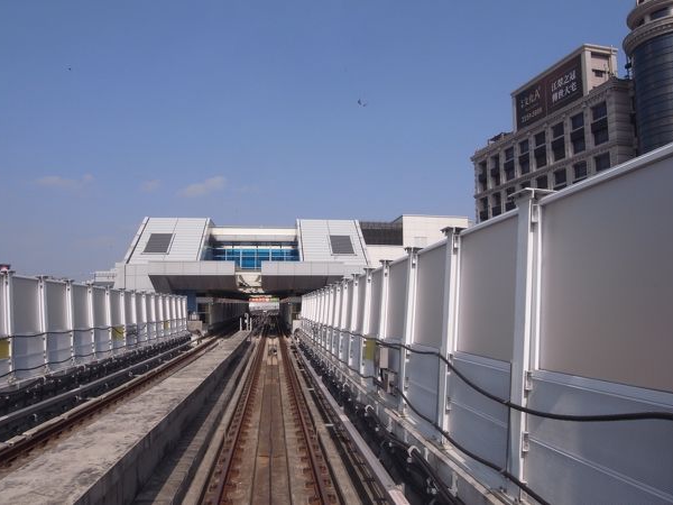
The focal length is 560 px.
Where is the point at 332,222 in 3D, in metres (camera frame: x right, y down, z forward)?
(-0.47, -3.57, 67.06)

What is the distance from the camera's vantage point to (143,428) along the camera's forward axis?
8.70 metres

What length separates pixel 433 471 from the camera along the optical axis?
562 centimetres

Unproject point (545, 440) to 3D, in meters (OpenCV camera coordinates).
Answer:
(1.49, 1.34, 3.97)

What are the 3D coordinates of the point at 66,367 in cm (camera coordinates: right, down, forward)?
(-733, 313, 1516)

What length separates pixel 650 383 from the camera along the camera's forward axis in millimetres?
3098

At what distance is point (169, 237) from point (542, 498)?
2449 inches

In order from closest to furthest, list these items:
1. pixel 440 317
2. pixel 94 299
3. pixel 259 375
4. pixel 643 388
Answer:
pixel 643 388 → pixel 440 317 → pixel 94 299 → pixel 259 375

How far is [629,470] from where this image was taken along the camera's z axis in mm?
3123

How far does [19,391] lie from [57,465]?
228 inches

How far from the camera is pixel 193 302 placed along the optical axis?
49.2 metres

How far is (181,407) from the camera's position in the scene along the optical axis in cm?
1128

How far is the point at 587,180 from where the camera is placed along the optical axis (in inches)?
149

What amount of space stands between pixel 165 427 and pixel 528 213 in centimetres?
769

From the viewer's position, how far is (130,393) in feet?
57.5

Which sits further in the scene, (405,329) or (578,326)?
(405,329)

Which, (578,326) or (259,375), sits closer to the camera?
(578,326)

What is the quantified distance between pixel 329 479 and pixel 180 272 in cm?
3676

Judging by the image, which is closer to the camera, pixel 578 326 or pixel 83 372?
pixel 578 326

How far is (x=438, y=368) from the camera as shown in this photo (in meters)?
6.49

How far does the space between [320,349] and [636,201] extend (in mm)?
18309

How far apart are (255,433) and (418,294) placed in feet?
23.2

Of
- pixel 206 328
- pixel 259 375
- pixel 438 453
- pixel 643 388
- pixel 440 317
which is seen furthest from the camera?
pixel 206 328
